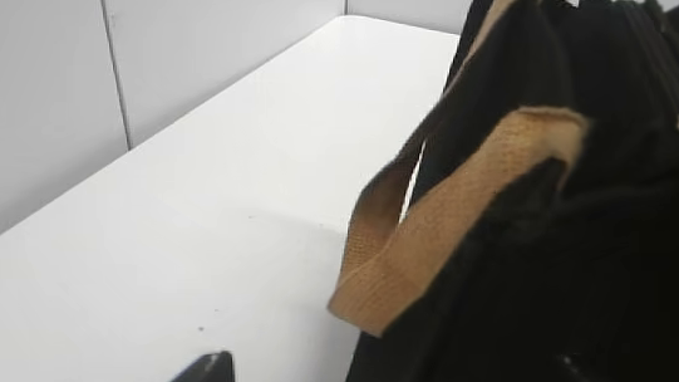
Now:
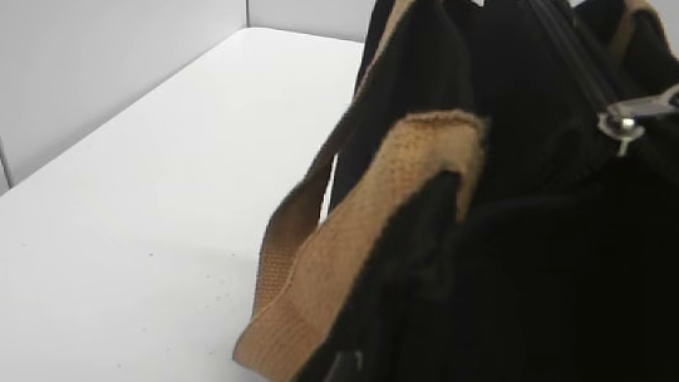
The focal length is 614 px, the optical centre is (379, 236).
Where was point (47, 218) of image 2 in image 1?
[161, 176]
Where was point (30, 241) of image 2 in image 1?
[147, 195]
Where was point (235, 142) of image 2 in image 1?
[329, 122]
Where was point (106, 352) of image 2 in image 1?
[208, 297]
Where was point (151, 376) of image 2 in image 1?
[246, 322]
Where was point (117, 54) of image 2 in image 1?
[228, 33]
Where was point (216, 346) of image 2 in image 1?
[304, 302]
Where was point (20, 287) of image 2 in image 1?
[138, 233]
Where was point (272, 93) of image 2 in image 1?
[366, 79]
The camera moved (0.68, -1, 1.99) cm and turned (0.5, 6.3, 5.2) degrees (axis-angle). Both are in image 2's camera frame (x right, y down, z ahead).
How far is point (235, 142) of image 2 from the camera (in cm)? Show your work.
Same point in image 1: (329, 122)
Lens distortion: small
Without the rotation = (329, 122) rotated by (-0.5, -6.3, -5.2) degrees = (250, 134)
Parallax in x = 250 - 235 = 15 px
Pixels from centre = 250 - 379 = -129 px
Depth = (focal length × move right - pixels from centre × move ahead) / parallax = (614 × 0.68 - (-129) × 1.99) / 15 = (417.52 - (-256.71)) / 15 = 674.23 / 15 = 44.9 cm
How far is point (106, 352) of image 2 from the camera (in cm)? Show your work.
Same point in image 1: (208, 297)
Lens distortion: small
Without the rotation = (208, 297) rotated by (-0.5, -6.3, -5.2) degrees = (139, 324)
Parallax in x = 139 - 106 = 33 px
Pixels from centre = 139 - 379 = -240 px
Depth = (focal length × move right - pixels from centre × move ahead) / parallax = (614 × 0.68 - (-240) × 1.99) / 33 = (417.52 - (-477.6)) / 33 = 895.12 / 33 = 27.1 cm
